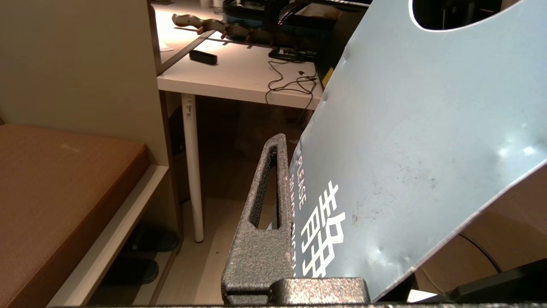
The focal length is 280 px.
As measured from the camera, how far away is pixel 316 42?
103.7 cm

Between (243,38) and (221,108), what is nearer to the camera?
(243,38)

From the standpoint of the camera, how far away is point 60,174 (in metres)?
0.683

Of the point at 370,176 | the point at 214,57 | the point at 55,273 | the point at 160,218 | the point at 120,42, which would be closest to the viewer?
the point at 370,176

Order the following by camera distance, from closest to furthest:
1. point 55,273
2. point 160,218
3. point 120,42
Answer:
1. point 55,273
2. point 120,42
3. point 160,218

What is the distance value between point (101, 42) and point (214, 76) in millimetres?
282

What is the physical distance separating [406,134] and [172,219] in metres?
1.082

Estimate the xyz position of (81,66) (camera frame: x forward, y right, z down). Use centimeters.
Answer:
(72.5, -50.4, -23.7)

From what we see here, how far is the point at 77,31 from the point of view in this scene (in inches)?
26.55

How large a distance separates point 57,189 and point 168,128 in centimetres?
32.3

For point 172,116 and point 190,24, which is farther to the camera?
point 190,24

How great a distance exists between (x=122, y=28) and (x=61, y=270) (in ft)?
1.799

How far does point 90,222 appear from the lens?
614mm

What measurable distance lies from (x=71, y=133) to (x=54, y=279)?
1.538 ft

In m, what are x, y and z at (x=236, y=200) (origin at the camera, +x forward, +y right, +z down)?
(1.397, -0.189, 0.222)

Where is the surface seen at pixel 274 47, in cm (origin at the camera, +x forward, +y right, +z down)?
(105.5, 0.3, -41.4)

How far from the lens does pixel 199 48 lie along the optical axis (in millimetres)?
937

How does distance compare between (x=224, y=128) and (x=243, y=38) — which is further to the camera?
(x=224, y=128)

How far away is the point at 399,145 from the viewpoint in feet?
0.272

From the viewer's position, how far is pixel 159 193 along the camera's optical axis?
0.968m

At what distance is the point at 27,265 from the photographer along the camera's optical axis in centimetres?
48.9

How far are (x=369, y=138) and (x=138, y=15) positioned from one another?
72.1 centimetres

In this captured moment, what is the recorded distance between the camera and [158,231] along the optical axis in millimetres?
1069
